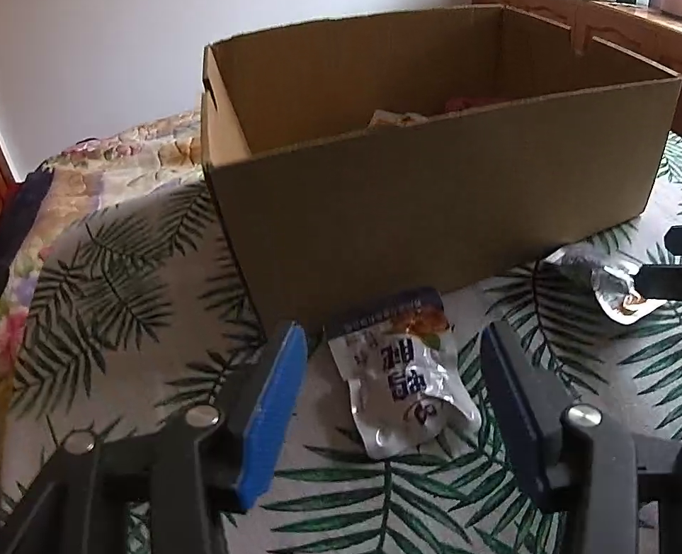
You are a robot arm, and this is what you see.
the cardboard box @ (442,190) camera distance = 20.1 centimetres
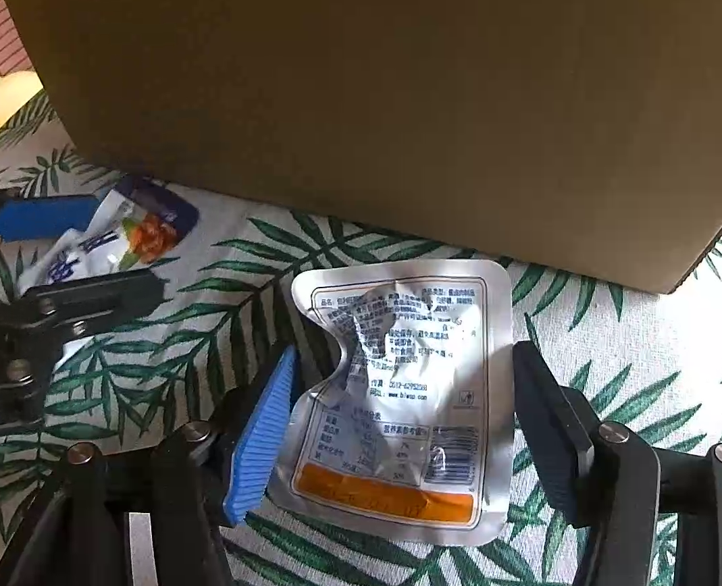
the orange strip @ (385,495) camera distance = 10.1 centimetres
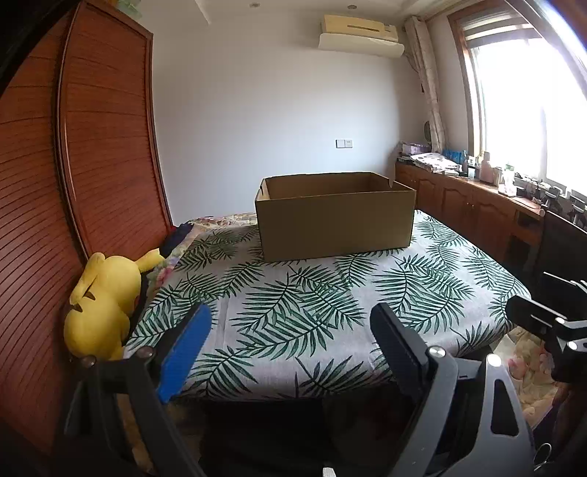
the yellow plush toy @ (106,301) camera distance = 45.0 centimetres
